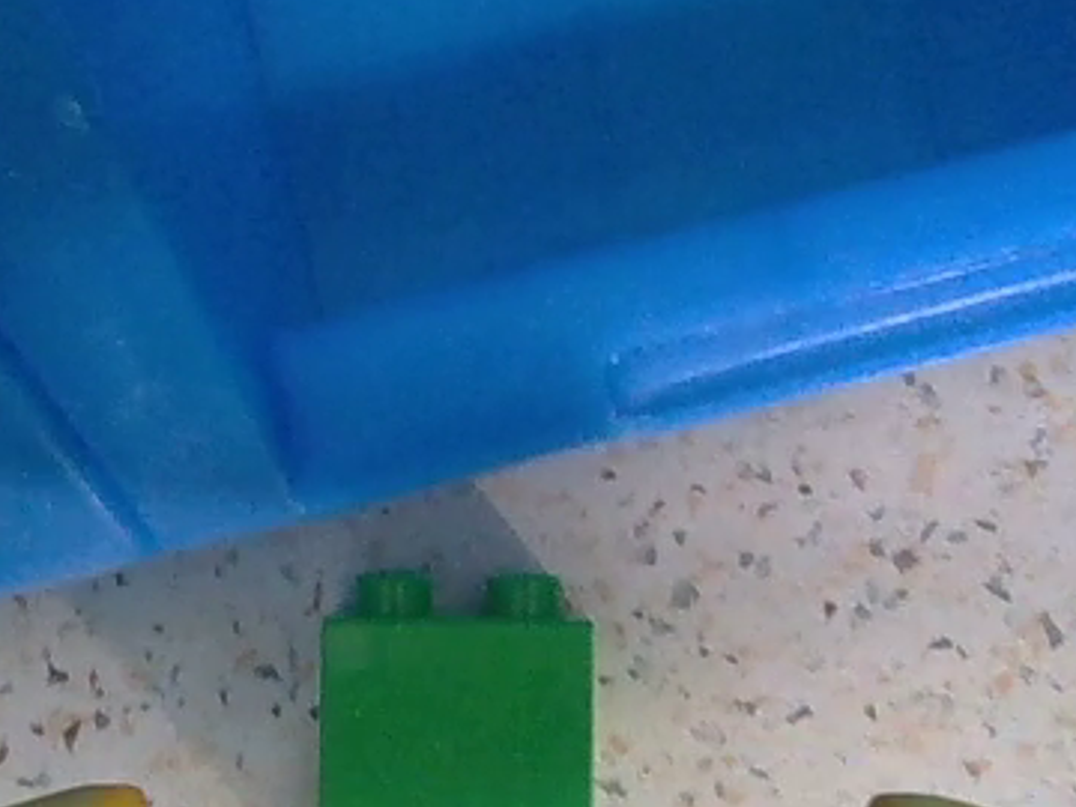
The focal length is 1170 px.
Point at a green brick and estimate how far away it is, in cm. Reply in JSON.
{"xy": [452, 772], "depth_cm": 13.3}
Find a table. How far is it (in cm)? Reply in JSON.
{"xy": [966, 614], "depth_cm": 15.0}
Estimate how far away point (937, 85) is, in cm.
15.0
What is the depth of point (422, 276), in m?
0.147
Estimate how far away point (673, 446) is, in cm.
15.1
